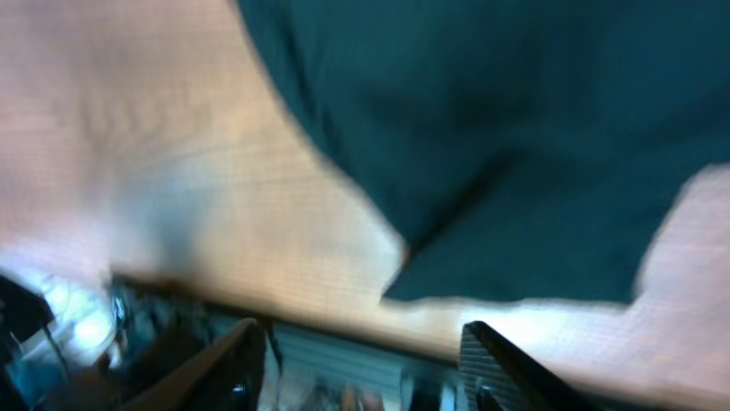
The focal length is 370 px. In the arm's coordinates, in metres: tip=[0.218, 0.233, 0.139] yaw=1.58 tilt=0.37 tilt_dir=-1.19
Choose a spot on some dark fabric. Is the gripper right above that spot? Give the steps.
Dark fabric: pixel (520, 119)
Going straight down, the gripper lands at: (451, 136)
Gap right in the image ~ 0.035 m
Gap up in the image ~ 0.015 m
Image right, in the arm's axes = (cos(yaw), sin(yaw)) = (cos(1.58), sin(1.58)) = (-0.009, 1.000)
Image up, in the arm's axes = (-sin(yaw), cos(yaw)) = (-1.000, -0.009)
Move = gap right * image right + gap up * image up = 0.035 * (-0.009, 1.000) + 0.015 * (-1.000, -0.009) = (-0.015, 0.035) m
New position = tip + move = (0.218, 0.233) + (-0.015, 0.035) = (0.203, 0.268) m
Length of the move = sqrt((-0.015)**2 + 0.035**2) = 0.038 m
Lined up (within 0.02 m)? 0.038 >= 0.02, so no
